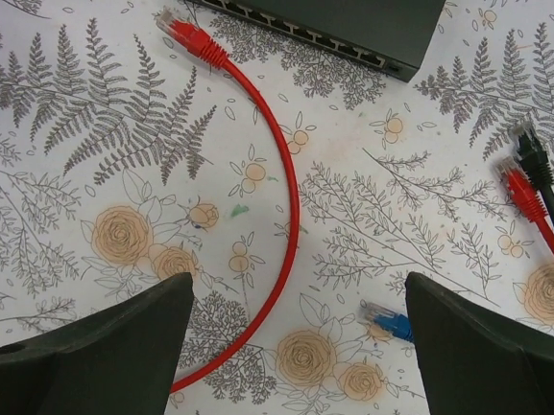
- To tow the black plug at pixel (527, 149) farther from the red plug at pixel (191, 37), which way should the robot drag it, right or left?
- Right.
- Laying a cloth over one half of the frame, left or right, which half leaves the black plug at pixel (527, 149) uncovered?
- Left.
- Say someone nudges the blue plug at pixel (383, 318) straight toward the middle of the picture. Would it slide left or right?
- Left.
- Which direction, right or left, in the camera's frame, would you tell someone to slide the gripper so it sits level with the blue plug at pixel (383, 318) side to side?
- Right.
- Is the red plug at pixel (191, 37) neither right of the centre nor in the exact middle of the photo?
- Yes.
